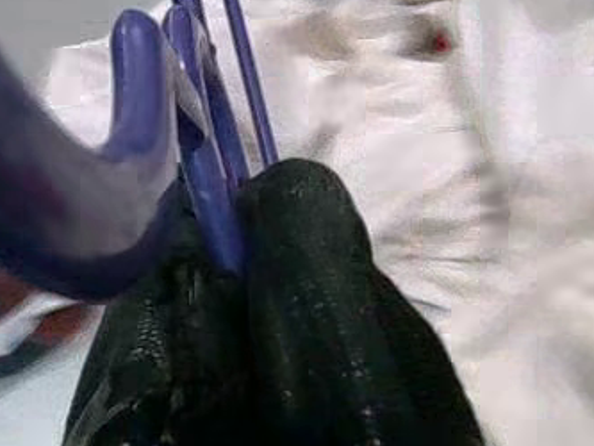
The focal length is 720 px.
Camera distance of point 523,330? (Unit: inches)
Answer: roughly 10.6 inches
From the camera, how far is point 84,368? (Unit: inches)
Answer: roughly 2.6 inches
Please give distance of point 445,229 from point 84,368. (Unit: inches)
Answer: roughly 9.7 inches
